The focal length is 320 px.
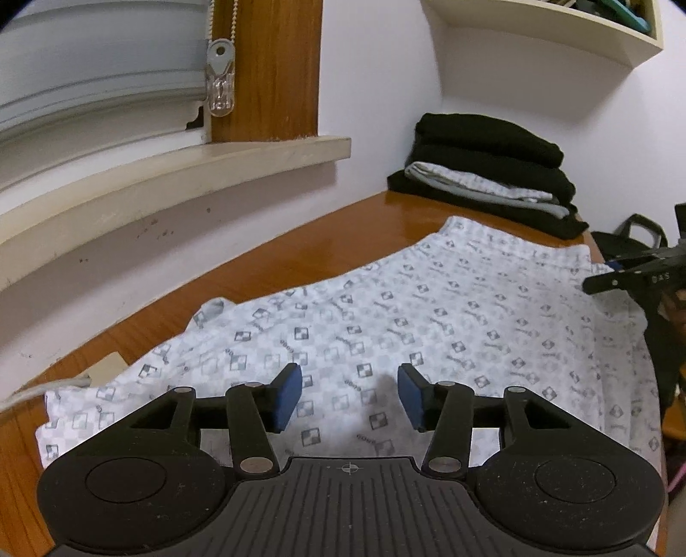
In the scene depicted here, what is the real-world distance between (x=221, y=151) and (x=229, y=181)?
0.136ft

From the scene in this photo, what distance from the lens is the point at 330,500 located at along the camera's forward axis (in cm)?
5.0

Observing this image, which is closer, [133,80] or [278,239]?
[133,80]

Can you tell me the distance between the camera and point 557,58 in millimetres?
513

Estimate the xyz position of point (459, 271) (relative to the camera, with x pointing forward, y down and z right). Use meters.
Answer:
(0.280, -0.019, 0.099)

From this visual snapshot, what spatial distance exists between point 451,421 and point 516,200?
527 mm

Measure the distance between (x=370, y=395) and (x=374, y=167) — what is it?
0.446 meters

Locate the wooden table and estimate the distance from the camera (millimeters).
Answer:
(299, 256), 325 millimeters

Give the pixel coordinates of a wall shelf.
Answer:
(557,30)

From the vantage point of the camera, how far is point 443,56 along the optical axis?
632 mm

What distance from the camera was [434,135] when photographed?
54.7 centimetres

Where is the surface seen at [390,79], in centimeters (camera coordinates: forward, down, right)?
(46.2, -36.8, 6.9)

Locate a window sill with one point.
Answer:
(171,171)

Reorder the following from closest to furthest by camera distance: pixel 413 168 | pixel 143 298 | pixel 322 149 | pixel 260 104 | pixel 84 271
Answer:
pixel 84 271, pixel 143 298, pixel 260 104, pixel 322 149, pixel 413 168

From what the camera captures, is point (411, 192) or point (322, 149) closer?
point (322, 149)

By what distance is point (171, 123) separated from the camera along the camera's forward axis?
10.80 inches

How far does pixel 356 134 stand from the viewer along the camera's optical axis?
435 mm

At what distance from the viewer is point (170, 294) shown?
25.0 centimetres

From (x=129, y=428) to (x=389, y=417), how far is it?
0.113 m

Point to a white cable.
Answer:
(38, 392)

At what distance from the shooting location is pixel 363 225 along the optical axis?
1.360 feet
